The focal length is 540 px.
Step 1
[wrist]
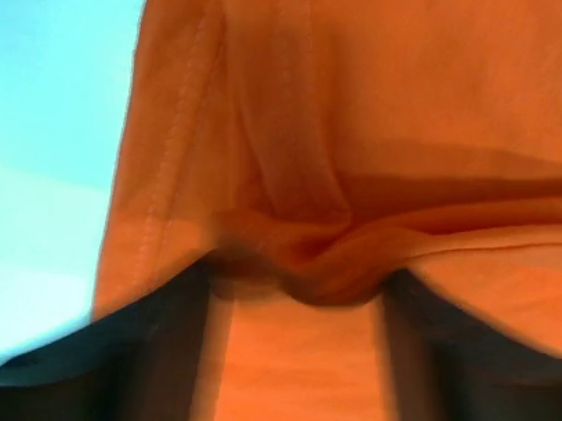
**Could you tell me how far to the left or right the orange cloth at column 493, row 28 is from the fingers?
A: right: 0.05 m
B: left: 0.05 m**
A

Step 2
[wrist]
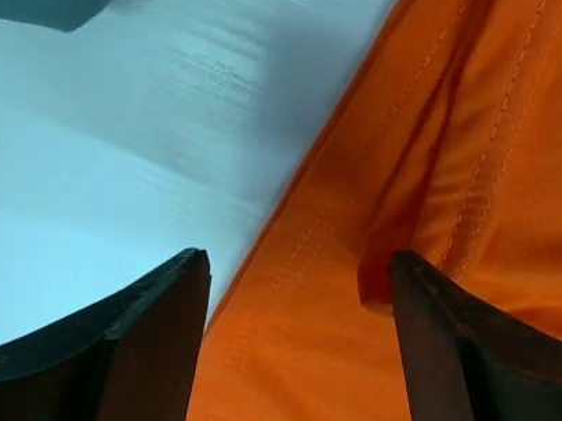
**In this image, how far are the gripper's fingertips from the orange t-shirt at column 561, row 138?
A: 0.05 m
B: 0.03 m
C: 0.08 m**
C

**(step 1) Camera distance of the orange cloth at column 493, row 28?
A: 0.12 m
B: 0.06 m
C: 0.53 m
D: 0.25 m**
A

